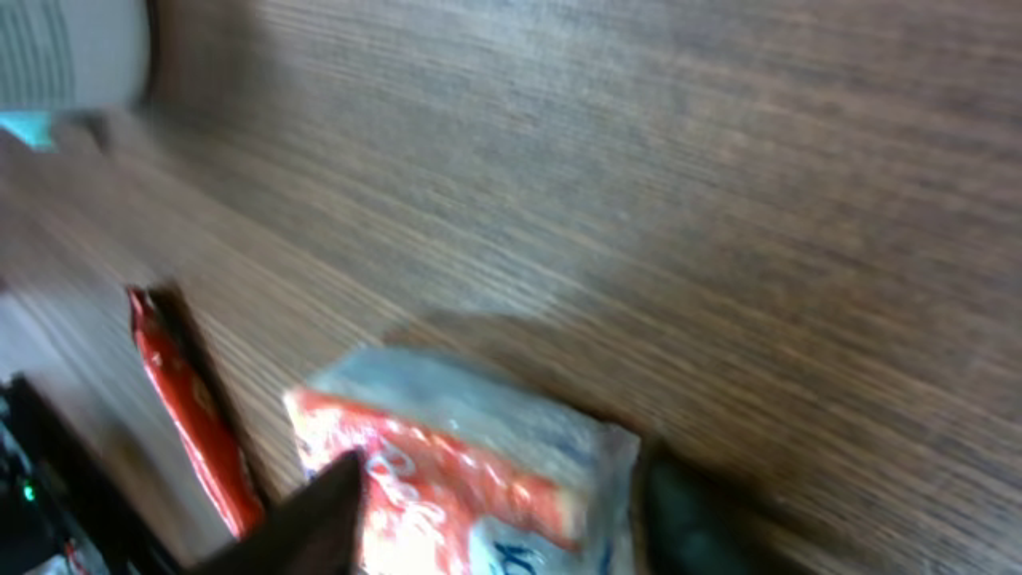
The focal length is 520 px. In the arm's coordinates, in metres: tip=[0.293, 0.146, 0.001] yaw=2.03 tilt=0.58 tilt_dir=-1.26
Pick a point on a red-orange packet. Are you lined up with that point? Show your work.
Red-orange packet: at (208, 438)
Where the gripper would land: (504, 476)
Error right in the picture ≈ -0.144 m
Error up in the picture ≈ -0.057 m, after correcting for the viewing angle (in raw pixels, the point is above the landing spot)
Picture right, in the arm's axes = (cos(yaw), sin(yaw)) = (cos(2.03), sin(2.03)) = (-0.443, 0.896)
Picture up, in the arm's axes = (-sin(yaw), cos(yaw)) = (-0.896, -0.443)
Move = error right × picture right + error up × picture up = -0.144 × (-0.443, 0.896) + (-0.057) × (-0.896, -0.443) = (0.115, -0.104) m
Target = tip + move = (0.293, 0.146) + (0.115, -0.104) = (0.408, 0.042) m
Distance to move = √(0.115² + (-0.104)²) = 0.155 m
Lined up (within 0.02 m)? 0.155 ≥ 0.02, so no
